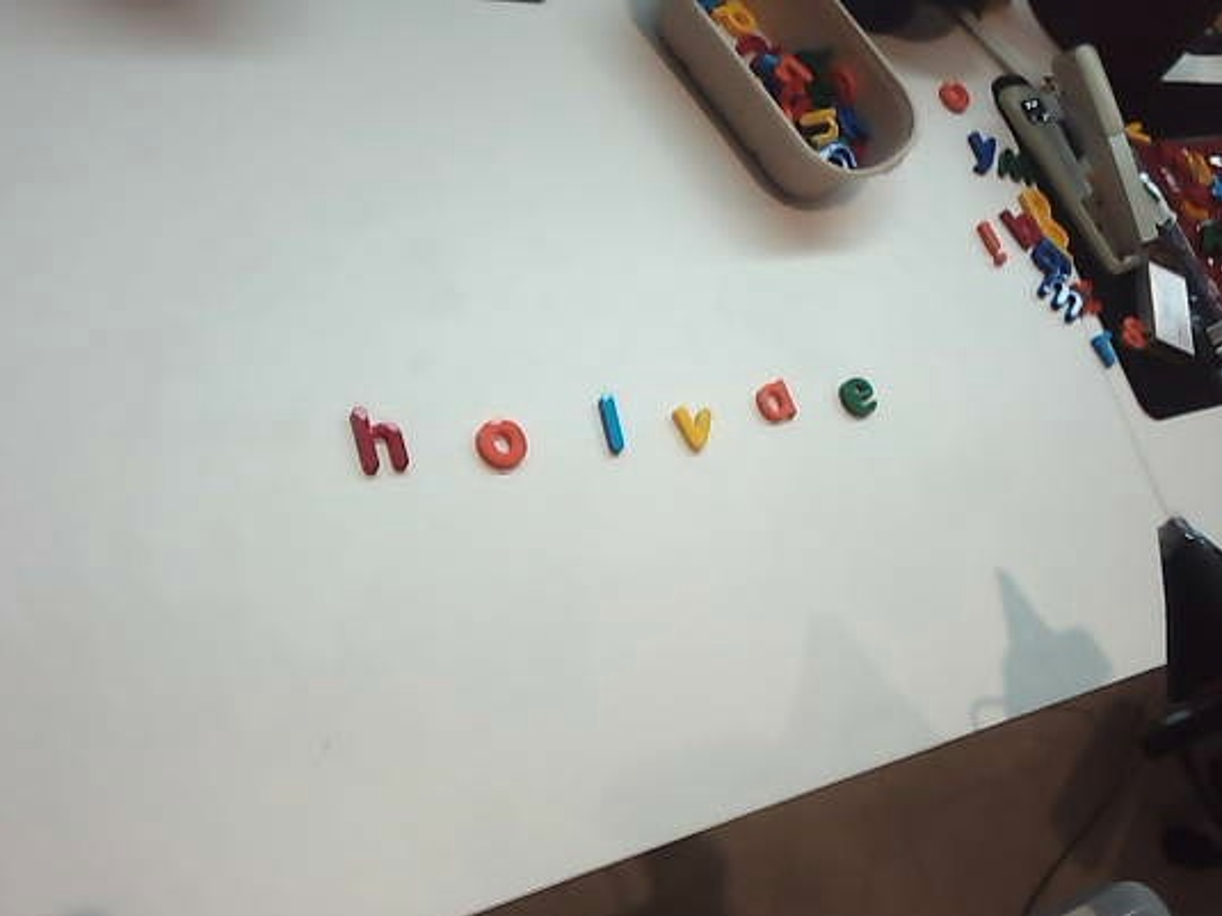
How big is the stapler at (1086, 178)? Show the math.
Actual size ≈ 15.8 cm
Opposite edges: (1049, 83), (1123, 272)
Size in the image = √((1123 − 1049)² + (272 − 83)²) = 203 px
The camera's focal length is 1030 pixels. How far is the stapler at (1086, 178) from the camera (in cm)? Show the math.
Depth = focal length × actual size ÷ size in the image = 1030 × 15.8 ÷ 203 = 80.2 cm
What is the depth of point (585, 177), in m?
0.585
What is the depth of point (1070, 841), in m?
1.496
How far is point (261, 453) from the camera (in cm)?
45.4
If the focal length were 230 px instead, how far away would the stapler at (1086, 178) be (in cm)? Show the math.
Depth = focal length × actual size ÷ size in the image = 230 × 15.8 ÷ 203 = 17.9 cm
